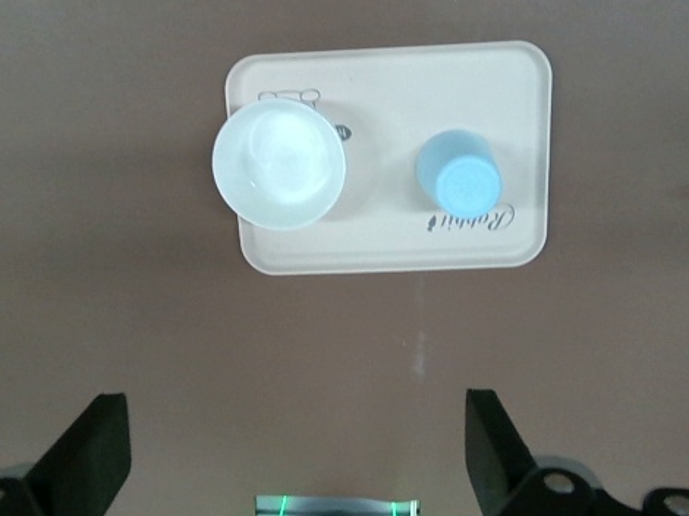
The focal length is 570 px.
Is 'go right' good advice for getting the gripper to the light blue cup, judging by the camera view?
Yes.
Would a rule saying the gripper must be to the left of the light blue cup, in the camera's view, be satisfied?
Yes.
